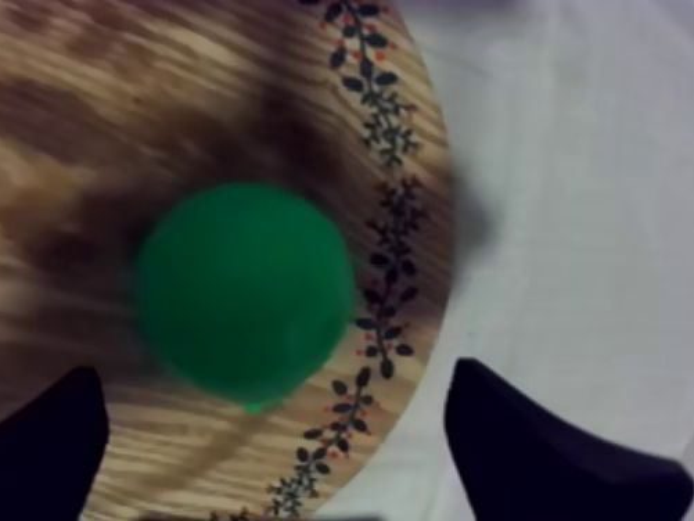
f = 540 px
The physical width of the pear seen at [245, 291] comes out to 6.0 centimeters.
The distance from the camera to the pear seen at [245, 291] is 13.6 centimeters.
